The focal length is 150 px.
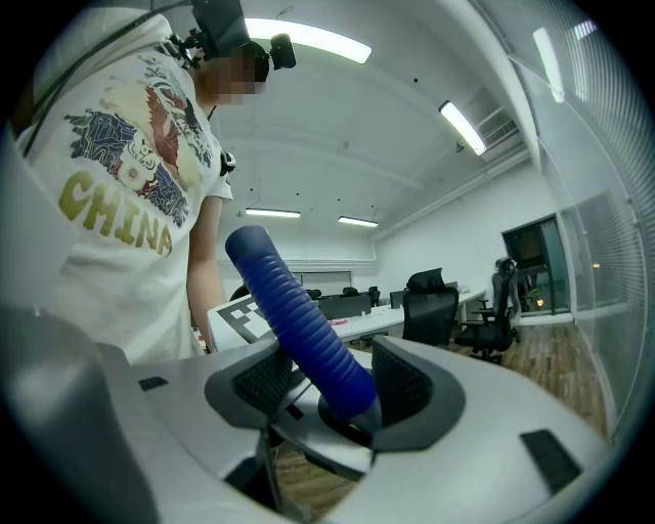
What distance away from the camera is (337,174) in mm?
3131

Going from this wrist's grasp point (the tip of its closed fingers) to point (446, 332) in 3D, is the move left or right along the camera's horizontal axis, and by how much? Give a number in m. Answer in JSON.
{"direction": "right", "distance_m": 0.807}

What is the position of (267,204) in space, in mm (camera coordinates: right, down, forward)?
(-1752, -1652, 3902)

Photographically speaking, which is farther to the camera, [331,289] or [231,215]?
[331,289]

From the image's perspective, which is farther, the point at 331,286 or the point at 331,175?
the point at 331,286

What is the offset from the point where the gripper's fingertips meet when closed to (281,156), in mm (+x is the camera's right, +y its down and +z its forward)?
(-934, -2106, 2400)

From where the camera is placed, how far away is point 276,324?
0.263 ft

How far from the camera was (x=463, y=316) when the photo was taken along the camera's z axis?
2002mm

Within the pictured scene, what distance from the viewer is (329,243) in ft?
16.984

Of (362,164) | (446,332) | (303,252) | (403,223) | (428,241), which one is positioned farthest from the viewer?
(303,252)

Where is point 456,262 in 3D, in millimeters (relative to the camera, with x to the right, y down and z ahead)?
(2920, -47, 3040)

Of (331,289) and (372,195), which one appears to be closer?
(372,195)

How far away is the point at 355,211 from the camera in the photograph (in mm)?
4642

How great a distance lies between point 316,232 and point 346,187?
190.5 centimetres

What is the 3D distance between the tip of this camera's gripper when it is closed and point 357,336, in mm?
1245

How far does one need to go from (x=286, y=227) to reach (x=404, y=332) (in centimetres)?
442.5

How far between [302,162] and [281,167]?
0.442 metres

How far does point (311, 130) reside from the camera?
2.084 m

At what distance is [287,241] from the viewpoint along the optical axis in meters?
4.697

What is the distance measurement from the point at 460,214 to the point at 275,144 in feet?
13.460

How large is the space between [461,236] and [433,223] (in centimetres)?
83.3

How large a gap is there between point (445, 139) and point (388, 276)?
13.589 ft

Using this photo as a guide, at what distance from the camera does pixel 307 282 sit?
515.1 centimetres

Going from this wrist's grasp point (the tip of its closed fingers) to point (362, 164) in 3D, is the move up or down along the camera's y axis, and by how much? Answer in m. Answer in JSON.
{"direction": "up", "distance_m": 2.099}

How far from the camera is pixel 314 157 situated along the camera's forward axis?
8.482 ft

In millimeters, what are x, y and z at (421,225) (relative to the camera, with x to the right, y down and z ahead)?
(2501, -1088, 3922)

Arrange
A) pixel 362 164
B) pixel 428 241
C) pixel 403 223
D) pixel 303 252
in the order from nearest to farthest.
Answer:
pixel 362 164, pixel 428 241, pixel 403 223, pixel 303 252
